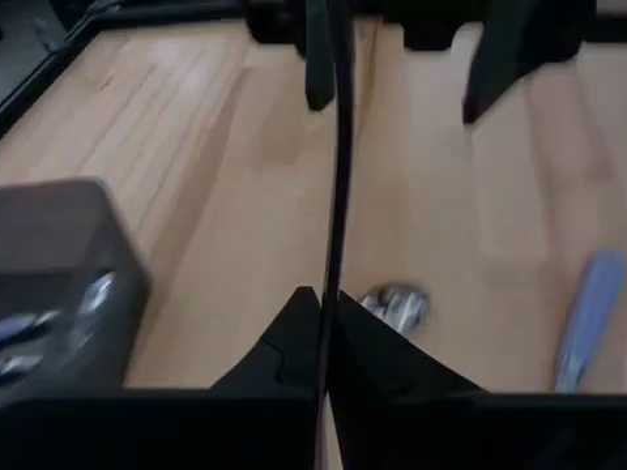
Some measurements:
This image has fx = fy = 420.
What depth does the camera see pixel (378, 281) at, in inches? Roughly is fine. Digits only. 11
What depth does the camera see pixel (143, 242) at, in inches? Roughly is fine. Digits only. 13
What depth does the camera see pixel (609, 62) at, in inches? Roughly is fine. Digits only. 16
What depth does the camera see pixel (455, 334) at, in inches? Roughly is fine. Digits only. 10
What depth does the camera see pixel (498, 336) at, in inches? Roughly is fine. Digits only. 10
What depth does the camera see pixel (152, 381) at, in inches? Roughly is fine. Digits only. 10
